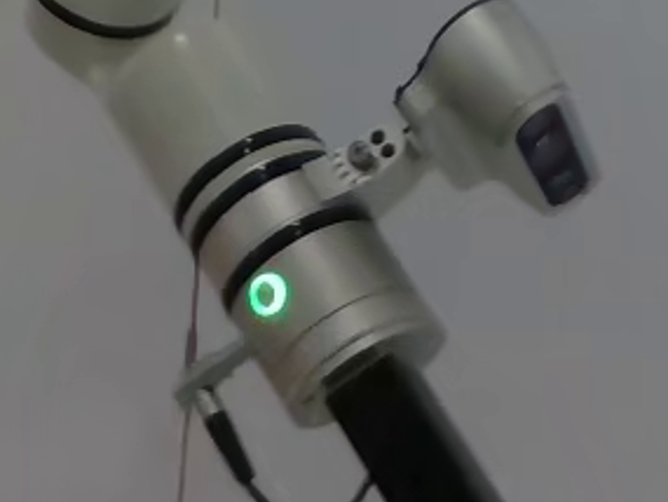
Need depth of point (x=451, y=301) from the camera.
71.9 cm
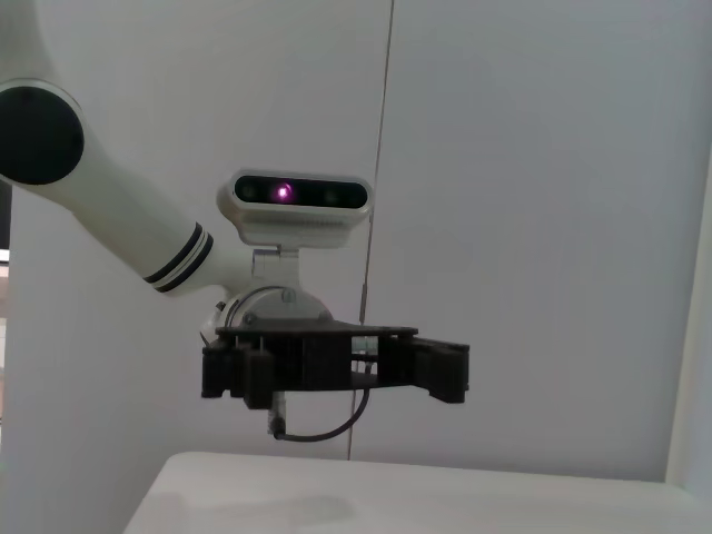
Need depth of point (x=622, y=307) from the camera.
71.8 cm
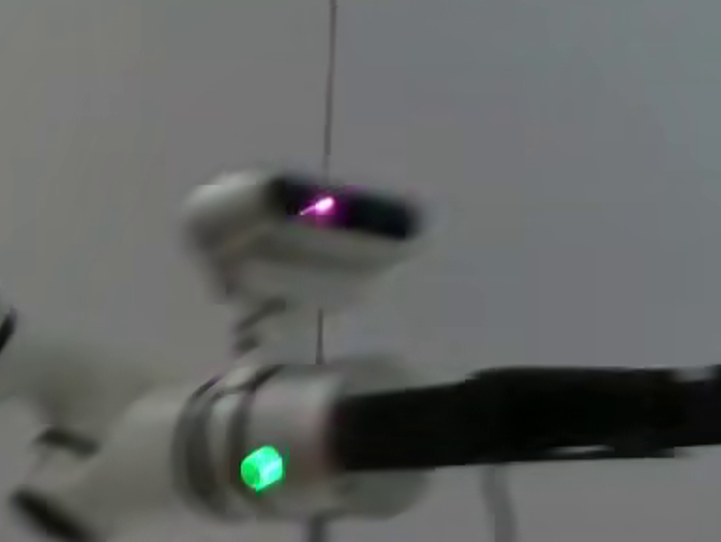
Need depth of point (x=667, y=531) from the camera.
73.4 cm
